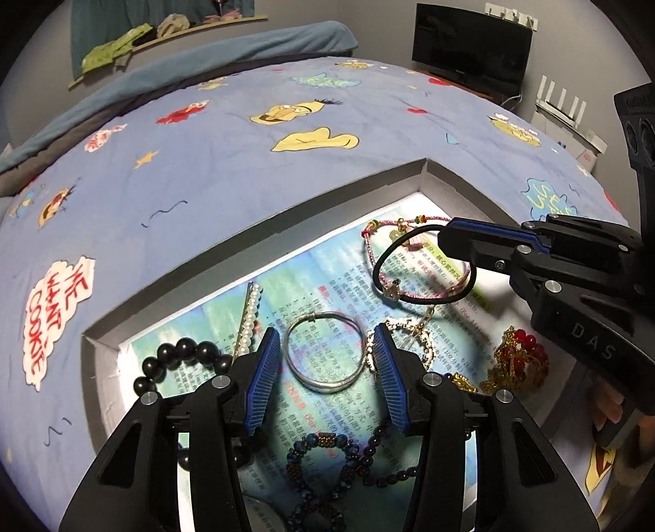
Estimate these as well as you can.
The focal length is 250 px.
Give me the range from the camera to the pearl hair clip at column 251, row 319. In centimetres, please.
14.1
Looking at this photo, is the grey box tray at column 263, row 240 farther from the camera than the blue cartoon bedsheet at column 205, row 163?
No.
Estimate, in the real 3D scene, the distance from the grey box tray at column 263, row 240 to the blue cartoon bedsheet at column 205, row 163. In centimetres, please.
18.5
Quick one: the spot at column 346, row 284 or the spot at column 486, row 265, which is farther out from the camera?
spot at column 346, row 284
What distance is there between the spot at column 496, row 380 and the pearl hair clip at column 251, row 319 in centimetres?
15.1
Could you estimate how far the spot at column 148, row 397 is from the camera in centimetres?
6.1
